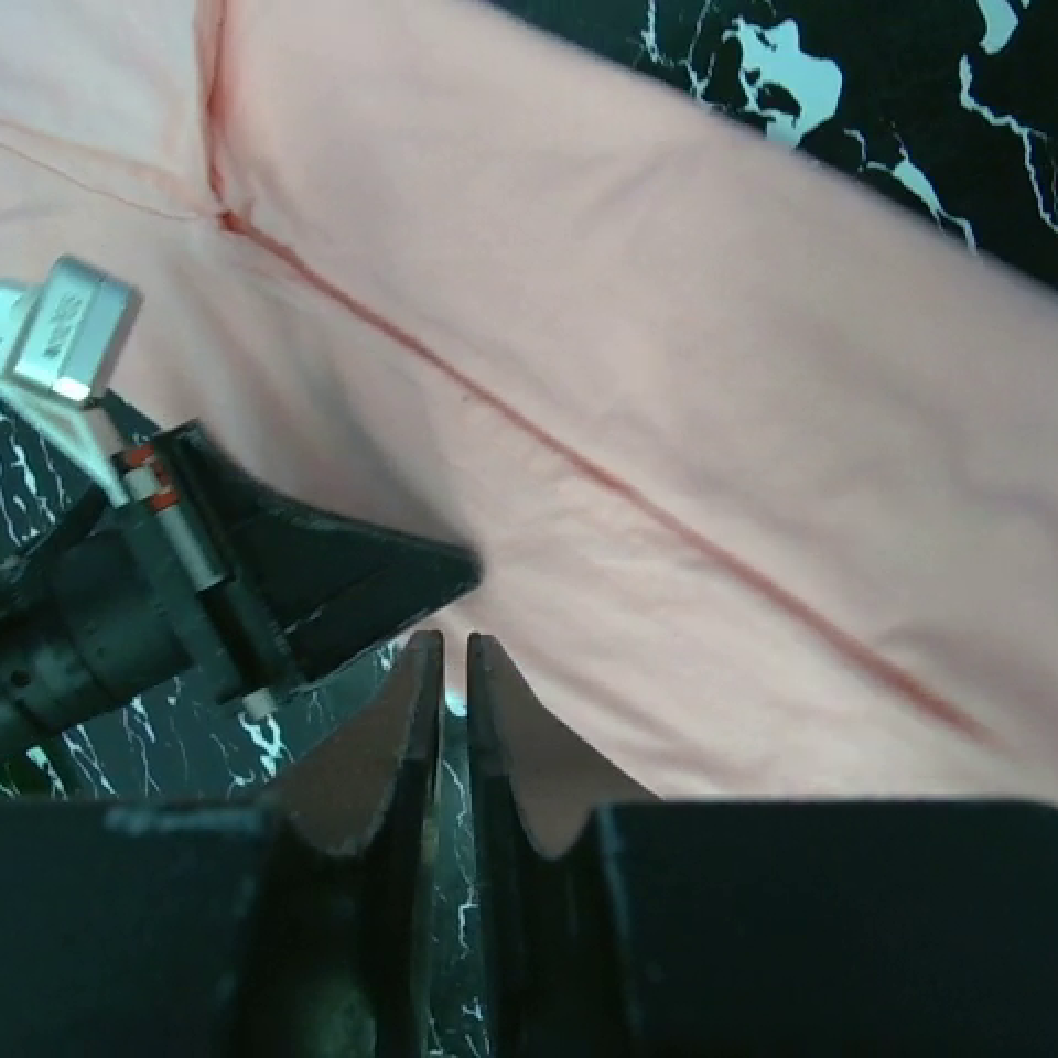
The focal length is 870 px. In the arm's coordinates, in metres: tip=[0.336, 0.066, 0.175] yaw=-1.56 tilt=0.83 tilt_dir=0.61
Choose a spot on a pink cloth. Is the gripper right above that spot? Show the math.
Pink cloth: pixel (799, 483)
Where the gripper would land: (721, 505)
Gap right in the image: about 0.023 m
Gap up in the image: about 0.009 m
Image right, in the arm's axes = (cos(yaw), sin(yaw)) = (cos(-1.56), sin(-1.56)) = (0.011, -1.000)
Image up, in the arm's axes = (-sin(yaw), cos(yaw)) = (1.000, 0.011)
Move = gap right * image right + gap up * image up = 0.023 * (0.011, -1.000) + 0.009 * (1.000, 0.011) = (0.009, -0.023) m
New position = tip + move = (0.336, 0.066) + (0.009, -0.023) = (0.345, 0.043) m
Distance to move = sqrt(0.009^2 + (-0.023)^2) = 0.025 m
Lined up (within 0.02 m)? 0.025 >= 0.02, so no
